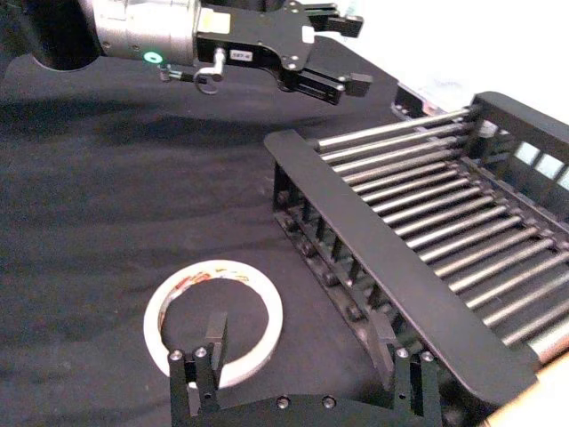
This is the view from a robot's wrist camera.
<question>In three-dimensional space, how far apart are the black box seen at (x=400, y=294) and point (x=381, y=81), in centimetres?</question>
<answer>51.4cm.</answer>
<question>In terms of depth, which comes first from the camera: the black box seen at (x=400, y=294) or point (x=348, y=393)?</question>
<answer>The black box seen at (x=400, y=294).</answer>
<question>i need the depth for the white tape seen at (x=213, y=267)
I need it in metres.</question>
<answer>0.265m.</answer>
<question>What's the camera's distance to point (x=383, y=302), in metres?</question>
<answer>0.239m.</answer>
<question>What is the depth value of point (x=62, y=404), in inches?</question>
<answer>7.8in.</answer>
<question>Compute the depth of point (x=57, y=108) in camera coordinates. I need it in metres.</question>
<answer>0.448m.</answer>
